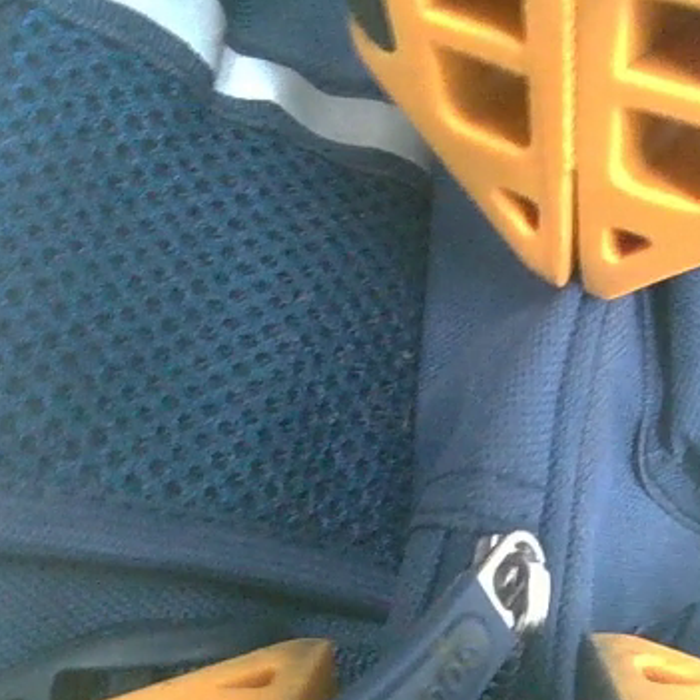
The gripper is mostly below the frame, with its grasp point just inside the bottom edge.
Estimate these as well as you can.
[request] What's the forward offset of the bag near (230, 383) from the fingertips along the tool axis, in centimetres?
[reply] 1.7 centimetres
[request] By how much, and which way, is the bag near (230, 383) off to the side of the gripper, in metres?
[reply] 0.028 metres left
